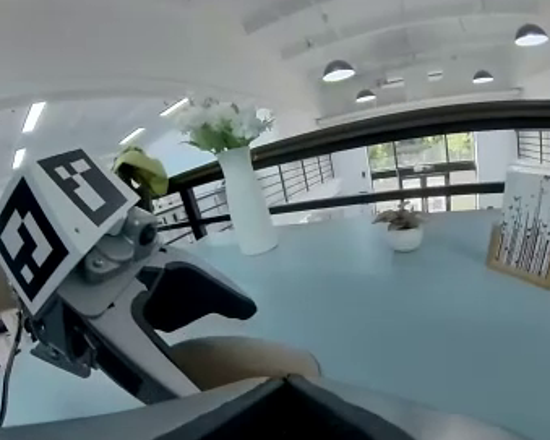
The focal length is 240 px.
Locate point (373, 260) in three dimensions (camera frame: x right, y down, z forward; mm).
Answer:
(169, 67, 396)

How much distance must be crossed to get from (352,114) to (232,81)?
374.2 centimetres

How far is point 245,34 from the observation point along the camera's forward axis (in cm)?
414.5

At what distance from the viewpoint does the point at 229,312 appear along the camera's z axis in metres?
0.222

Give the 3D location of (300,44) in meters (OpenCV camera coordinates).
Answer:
(0.506, -3.763, 4.754)

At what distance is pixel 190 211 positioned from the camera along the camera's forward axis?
45.70 inches

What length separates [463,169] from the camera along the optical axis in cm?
534.6

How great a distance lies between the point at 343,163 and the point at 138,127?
5019mm

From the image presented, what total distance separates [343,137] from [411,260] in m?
0.471

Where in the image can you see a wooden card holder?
[521, 278]

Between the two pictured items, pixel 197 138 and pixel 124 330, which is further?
pixel 197 138

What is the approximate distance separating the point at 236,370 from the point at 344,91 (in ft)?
23.615

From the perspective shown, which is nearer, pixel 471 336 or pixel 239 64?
pixel 471 336

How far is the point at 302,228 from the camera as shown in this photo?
687mm

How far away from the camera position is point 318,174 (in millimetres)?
5981

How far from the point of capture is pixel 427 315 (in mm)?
233

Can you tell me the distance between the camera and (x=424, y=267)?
1.090 feet

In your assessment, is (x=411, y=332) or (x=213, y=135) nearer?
(x=411, y=332)

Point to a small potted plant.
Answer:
(403, 232)
